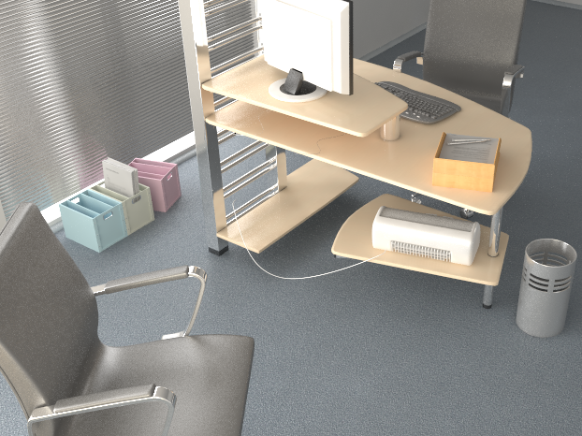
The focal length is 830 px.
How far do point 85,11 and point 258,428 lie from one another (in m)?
2.27

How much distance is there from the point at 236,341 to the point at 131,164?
207 centimetres

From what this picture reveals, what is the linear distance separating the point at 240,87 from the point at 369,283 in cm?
106

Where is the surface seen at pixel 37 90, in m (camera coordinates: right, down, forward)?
(-1.20, -0.61, 4.09)

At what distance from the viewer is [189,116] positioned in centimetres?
498

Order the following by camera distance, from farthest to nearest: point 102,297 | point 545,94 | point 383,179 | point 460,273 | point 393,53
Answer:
point 393,53 > point 545,94 > point 102,297 > point 460,273 > point 383,179

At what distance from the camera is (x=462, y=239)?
11.0ft

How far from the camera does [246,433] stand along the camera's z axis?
3.06 metres

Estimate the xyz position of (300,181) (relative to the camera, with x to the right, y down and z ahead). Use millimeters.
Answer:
(53, -188, 4371)

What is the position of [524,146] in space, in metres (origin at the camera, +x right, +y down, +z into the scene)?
(0.95, -0.29, 3.34)

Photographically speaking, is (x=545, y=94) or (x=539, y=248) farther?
(x=545, y=94)

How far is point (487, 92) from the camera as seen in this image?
4291mm

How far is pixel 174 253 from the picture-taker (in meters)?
4.10

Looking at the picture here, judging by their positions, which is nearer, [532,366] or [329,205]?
[532,366]

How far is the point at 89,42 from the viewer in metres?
4.25

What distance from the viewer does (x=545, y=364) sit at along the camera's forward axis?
10.8ft

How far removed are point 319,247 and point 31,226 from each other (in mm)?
1881

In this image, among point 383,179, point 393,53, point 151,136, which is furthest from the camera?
point 393,53

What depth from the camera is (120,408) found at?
2496 millimetres

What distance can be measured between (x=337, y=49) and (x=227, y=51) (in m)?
1.95

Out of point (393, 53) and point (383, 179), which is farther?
point (393, 53)

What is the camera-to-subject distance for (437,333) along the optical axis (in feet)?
11.4

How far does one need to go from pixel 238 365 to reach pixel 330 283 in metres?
1.30
